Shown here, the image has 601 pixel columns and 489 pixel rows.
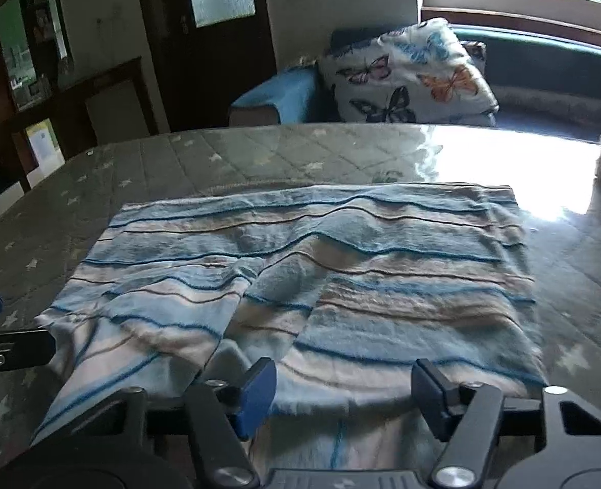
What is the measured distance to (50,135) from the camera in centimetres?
353.9

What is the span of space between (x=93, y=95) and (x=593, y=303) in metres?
2.61

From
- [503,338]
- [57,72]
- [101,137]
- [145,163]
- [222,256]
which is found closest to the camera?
[503,338]

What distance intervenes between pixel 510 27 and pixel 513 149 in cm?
183.1

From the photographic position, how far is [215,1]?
212.4 centimetres

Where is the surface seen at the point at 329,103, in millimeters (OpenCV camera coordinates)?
(111, -589, 1510)

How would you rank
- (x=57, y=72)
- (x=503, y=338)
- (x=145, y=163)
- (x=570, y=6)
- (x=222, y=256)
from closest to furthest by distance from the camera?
(x=503, y=338)
(x=222, y=256)
(x=145, y=163)
(x=570, y=6)
(x=57, y=72)

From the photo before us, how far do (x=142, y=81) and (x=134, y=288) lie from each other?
2482 millimetres

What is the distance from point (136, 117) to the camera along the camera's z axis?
2.45m

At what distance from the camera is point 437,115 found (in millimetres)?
1314

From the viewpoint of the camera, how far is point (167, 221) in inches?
15.10

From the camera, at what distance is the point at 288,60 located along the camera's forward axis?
191.2 centimetres

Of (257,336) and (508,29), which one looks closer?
(257,336)

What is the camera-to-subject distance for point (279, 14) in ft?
5.86

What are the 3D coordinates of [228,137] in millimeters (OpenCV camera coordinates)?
(-115, -168, 576)

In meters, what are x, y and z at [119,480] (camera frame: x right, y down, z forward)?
(-0.032, 0.038, 0.050)

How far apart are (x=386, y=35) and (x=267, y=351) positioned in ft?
5.28

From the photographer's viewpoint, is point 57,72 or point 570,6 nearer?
point 570,6

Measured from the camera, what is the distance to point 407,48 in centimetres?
136.5

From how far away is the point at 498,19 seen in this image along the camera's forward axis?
1.61 m

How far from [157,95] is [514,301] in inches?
102.85

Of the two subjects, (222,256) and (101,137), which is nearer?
(222,256)

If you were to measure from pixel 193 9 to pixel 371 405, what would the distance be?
269.5cm
